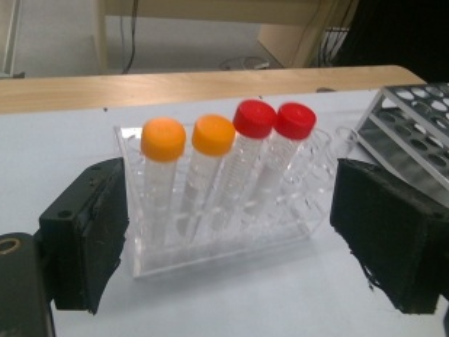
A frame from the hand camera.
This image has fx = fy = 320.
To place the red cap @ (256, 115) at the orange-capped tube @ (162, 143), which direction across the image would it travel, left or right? Left
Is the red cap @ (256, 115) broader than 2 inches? Nope
